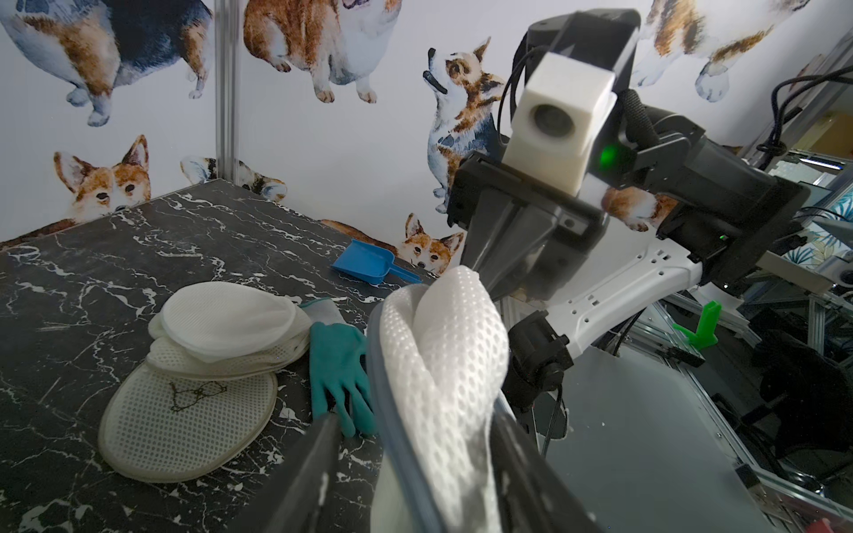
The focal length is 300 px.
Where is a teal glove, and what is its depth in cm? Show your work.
Location: (339, 343)
Edge pixels: (333, 323), (345, 436)
Size in the image = sqrt((345 - 333)**2 + (436 - 323)**2) = 114 px
Real size ~ 16.6 cm
Distance = focal length * real size / size in the image = 300 * 16.6 / 114 = 43.7 cm
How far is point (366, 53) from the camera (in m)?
0.614
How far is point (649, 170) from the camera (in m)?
0.274
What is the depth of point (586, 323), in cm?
42.6
